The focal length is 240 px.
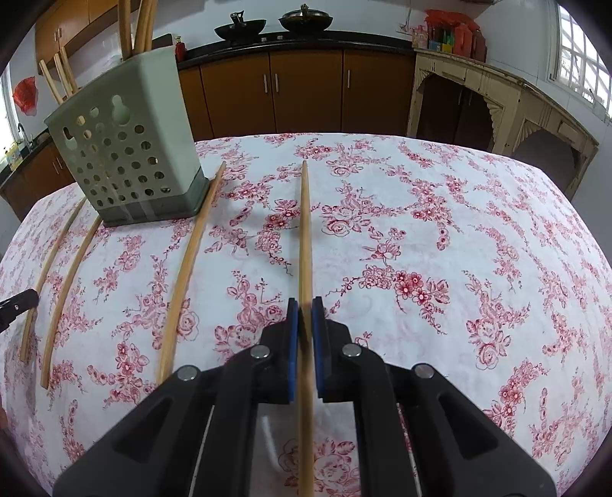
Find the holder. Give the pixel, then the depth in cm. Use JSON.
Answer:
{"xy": [126, 153], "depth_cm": 13.3}

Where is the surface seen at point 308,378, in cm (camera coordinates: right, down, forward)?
(0.2, 6.6, 10.7)

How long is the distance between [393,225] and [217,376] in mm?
160

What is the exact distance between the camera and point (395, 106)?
113.4 centimetres

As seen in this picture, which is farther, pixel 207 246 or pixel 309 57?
pixel 309 57

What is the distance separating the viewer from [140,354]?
110mm

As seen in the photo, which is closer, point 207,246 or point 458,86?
point 207,246

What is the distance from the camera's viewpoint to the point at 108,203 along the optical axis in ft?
0.55

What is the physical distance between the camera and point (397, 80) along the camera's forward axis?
999mm

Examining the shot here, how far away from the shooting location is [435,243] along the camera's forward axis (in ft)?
0.54

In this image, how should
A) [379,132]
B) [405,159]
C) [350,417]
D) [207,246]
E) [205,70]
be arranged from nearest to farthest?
[350,417], [207,246], [405,159], [205,70], [379,132]

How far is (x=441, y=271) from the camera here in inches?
5.76

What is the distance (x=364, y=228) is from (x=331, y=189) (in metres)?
0.05

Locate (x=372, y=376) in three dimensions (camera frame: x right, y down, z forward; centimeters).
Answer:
(2.2, 4.1, 6.6)

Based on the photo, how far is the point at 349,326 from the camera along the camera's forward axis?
0.412ft

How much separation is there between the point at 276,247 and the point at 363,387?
118mm

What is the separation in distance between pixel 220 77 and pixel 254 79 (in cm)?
18.9

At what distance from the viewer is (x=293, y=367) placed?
7.5 cm
